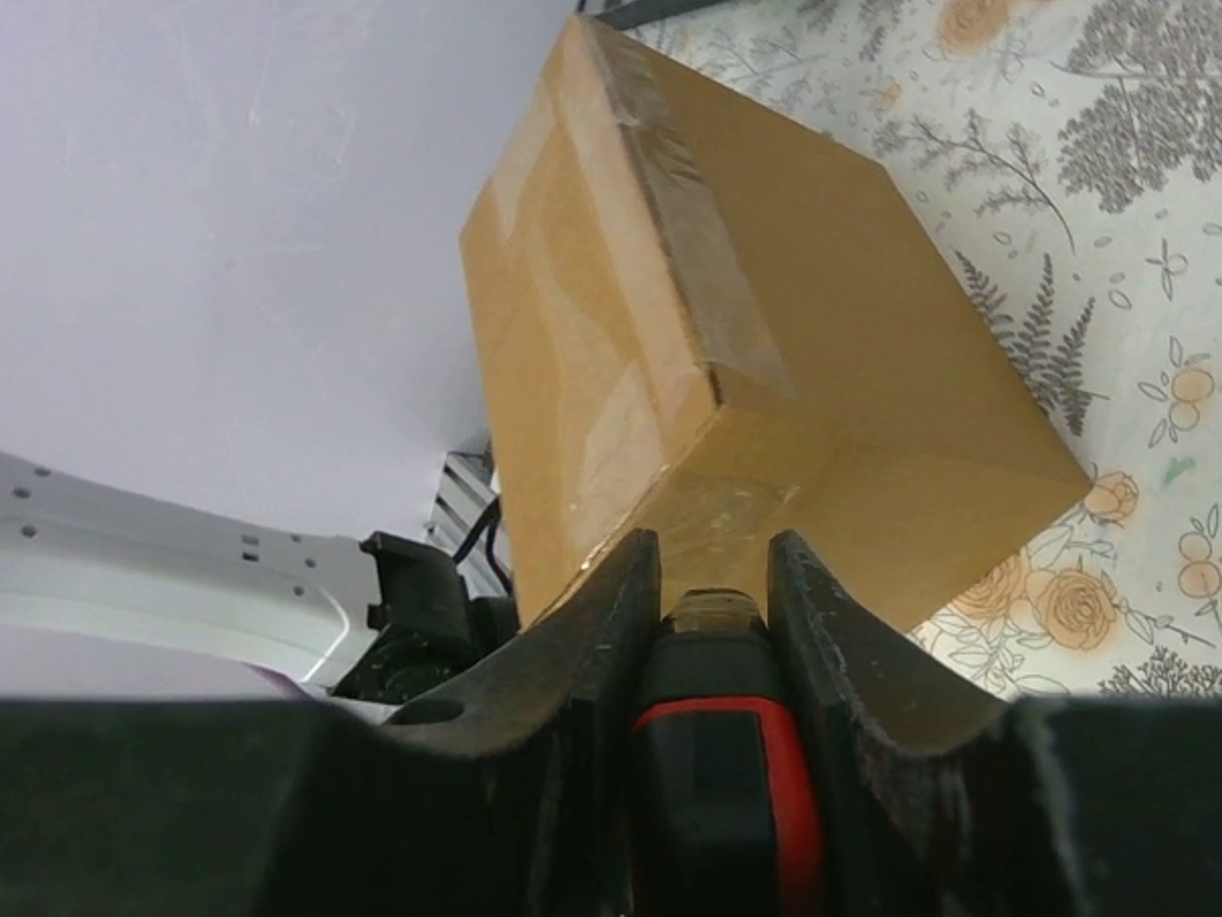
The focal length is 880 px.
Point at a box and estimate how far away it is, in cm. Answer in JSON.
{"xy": [756, 382], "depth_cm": 21.8}
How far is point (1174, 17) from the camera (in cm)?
30.1
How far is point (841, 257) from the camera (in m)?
0.303
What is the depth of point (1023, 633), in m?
0.311
